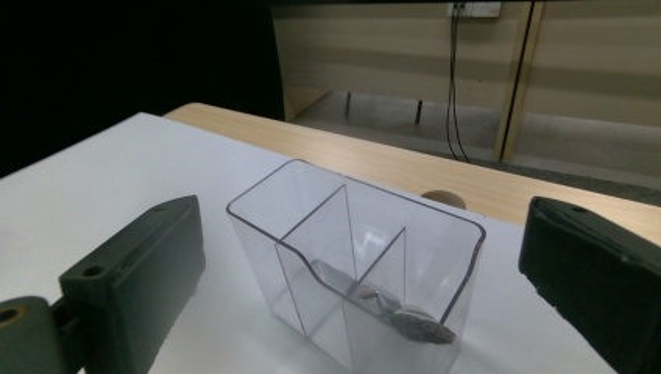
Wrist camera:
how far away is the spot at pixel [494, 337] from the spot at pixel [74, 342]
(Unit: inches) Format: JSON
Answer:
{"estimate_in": 9.0}
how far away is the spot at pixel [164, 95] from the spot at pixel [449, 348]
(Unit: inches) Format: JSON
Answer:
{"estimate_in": 43.5}
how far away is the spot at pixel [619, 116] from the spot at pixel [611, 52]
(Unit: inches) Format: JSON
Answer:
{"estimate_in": 8.7}
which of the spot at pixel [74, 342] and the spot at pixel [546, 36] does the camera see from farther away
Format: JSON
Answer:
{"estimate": "spot at pixel [546, 36]"}
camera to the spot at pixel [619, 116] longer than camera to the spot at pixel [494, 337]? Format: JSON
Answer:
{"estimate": true}
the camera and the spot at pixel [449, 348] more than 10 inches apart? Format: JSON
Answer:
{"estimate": false}
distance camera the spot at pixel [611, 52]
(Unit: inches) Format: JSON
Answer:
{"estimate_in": 40.8}
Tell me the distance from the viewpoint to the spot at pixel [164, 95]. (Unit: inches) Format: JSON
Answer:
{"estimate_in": 41.1}
